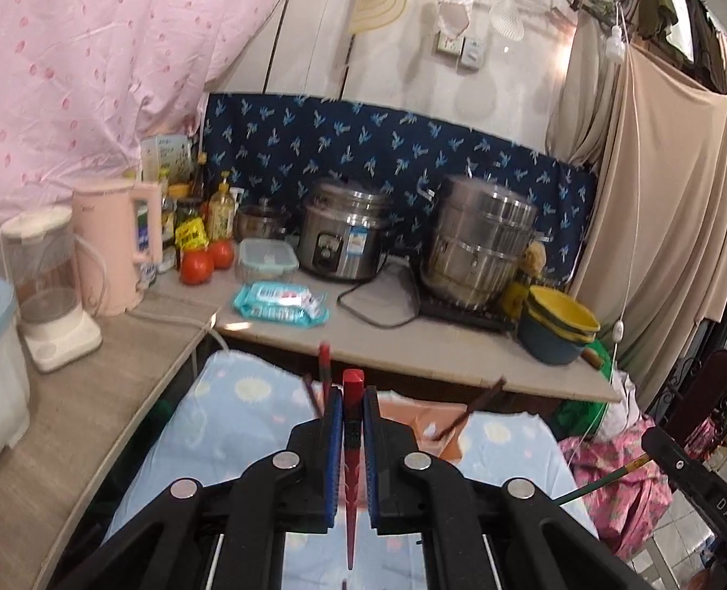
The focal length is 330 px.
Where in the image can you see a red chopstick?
[350,499]

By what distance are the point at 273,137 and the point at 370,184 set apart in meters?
0.372

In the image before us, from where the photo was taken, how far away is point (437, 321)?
2.819 ft

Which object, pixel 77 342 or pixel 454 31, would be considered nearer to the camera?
pixel 77 342

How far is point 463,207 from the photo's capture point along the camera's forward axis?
2.518ft

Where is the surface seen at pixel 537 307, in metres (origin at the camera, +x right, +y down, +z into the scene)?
(0.452, 0.029, 0.782)

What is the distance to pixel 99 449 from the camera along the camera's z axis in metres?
0.276

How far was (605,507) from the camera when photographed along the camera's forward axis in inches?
24.94

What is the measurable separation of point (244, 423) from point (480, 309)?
0.661m

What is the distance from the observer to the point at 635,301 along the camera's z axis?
102.5cm

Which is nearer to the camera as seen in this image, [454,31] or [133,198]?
[133,198]

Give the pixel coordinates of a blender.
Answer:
(48, 293)

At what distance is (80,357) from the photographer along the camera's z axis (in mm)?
388

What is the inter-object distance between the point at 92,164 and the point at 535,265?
1.225 meters

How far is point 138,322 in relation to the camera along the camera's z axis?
51.5 centimetres

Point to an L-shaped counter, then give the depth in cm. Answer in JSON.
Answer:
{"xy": [395, 337], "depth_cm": 74.0}

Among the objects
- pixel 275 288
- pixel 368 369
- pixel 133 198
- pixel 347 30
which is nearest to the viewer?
pixel 133 198

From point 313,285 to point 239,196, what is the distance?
47.2 centimetres

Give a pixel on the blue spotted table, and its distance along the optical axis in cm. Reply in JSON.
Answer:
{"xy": [221, 434], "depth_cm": 40.9}

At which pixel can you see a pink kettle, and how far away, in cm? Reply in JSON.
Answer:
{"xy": [113, 250], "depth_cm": 46.6}

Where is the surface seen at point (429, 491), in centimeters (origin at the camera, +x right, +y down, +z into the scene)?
(1.5, 4.4, 6.5)

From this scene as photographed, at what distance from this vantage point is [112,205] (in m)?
0.435

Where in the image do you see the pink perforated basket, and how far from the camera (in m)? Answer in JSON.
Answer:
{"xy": [430, 423], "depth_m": 0.394}
